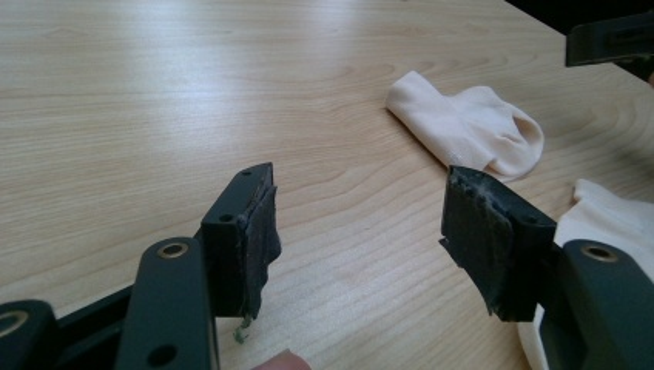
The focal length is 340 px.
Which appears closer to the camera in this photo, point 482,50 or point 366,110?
point 366,110

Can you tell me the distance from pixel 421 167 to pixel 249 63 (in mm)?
132

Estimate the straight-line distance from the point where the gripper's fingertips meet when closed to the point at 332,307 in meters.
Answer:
0.041

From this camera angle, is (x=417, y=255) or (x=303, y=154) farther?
(x=303, y=154)

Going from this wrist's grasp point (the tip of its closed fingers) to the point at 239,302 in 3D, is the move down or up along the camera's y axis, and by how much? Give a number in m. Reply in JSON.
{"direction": "down", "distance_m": 0.019}

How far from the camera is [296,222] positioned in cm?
14.8

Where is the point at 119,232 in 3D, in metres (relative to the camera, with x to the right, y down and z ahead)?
(-0.078, 0.017, 0.124)

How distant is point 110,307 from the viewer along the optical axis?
61mm

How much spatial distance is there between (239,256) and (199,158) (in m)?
0.102

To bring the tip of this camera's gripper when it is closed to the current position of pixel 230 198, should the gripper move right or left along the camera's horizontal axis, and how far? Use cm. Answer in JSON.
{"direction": "left", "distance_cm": 3.3}

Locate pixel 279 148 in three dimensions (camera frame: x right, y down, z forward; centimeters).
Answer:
(-2.5, -1.9, 17.7)

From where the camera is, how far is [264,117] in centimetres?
19.1

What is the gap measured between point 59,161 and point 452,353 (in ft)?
0.575

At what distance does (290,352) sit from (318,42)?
23.7cm

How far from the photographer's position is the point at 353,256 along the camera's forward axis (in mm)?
143

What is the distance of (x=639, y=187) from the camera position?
9.66 inches

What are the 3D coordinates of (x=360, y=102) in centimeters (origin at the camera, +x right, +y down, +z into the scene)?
(2.2, -5.6, 22.7)

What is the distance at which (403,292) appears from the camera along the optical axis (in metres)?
0.137

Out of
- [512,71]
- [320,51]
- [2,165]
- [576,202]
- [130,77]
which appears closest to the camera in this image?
[2,165]

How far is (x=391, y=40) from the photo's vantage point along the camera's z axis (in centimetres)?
31.3

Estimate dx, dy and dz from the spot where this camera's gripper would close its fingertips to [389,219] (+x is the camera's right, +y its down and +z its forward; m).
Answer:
(0.021, 0.009, 0.049)

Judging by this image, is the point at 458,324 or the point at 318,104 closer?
the point at 458,324

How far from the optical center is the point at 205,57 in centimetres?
21.7

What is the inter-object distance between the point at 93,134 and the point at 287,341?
0.416 feet

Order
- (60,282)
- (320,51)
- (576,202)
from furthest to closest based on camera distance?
(320,51) > (576,202) > (60,282)

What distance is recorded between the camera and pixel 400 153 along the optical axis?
7.89 inches

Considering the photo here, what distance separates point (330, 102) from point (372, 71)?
66 millimetres
